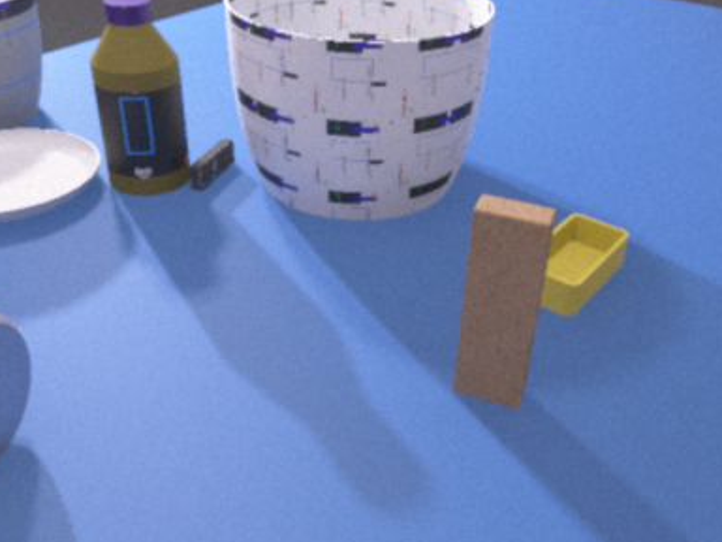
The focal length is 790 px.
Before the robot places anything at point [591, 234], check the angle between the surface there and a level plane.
89°
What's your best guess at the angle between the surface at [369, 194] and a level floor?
75°
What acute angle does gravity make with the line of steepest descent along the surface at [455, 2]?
0°
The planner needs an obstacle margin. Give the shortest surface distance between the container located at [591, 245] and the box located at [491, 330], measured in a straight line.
2.9 in
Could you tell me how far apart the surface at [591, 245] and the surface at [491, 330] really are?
7.1 in
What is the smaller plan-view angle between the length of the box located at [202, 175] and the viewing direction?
18°
